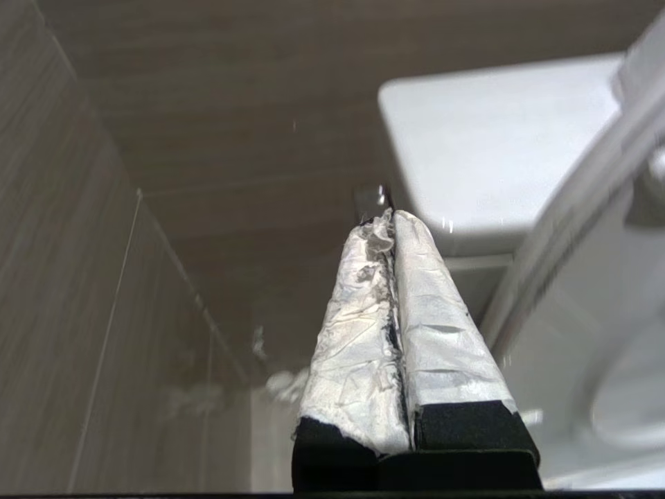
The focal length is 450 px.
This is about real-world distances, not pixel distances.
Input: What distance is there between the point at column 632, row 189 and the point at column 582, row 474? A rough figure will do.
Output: Looks like 360 mm.
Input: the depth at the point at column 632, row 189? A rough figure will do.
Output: It's 214 mm away.
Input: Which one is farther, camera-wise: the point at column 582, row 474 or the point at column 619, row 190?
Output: Farther: the point at column 582, row 474
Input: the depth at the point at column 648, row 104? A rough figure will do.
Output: Depth: 195 mm.
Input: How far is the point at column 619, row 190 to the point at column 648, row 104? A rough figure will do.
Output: That's roughly 41 mm.
